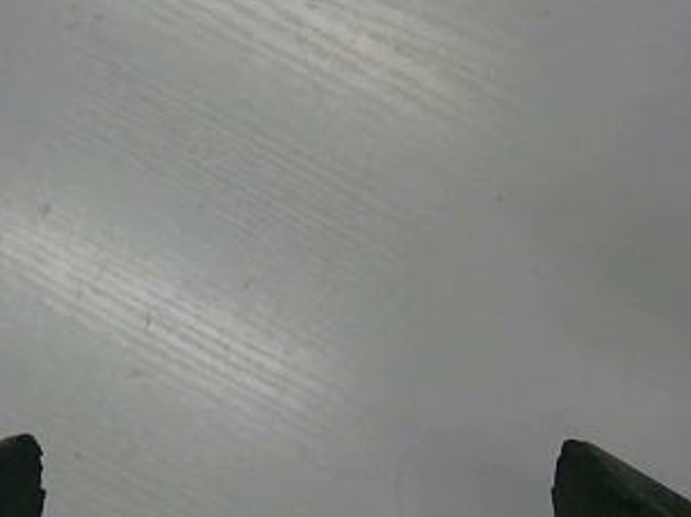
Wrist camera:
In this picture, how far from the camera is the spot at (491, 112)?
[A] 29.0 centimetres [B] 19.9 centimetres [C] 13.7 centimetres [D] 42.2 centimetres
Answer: A
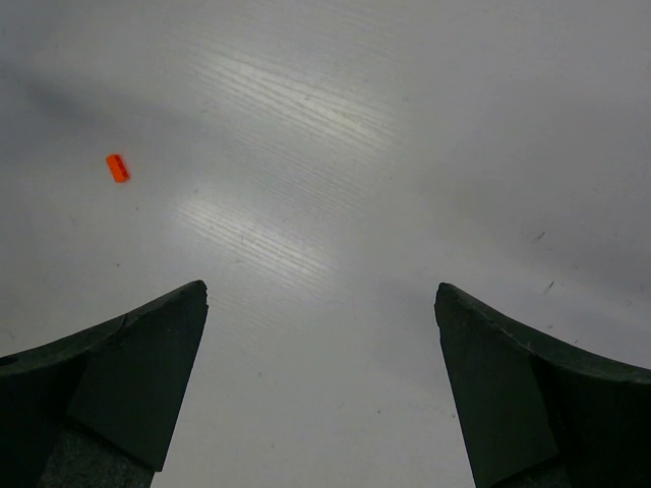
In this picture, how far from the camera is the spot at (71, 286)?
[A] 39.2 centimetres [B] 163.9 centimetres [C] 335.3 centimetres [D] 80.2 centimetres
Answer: A
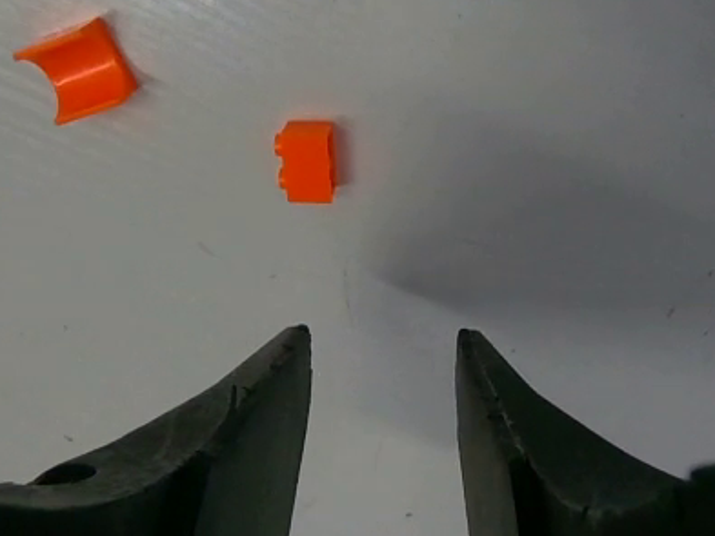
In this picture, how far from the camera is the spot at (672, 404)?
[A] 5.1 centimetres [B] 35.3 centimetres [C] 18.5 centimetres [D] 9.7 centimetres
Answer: C
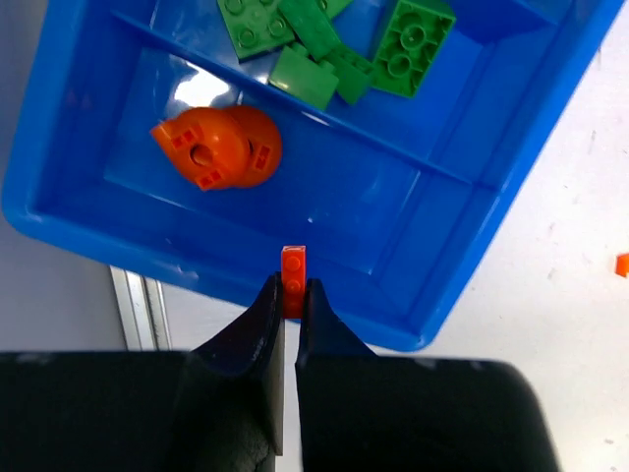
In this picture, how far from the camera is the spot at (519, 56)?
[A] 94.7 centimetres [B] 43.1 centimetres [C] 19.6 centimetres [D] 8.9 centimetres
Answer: C
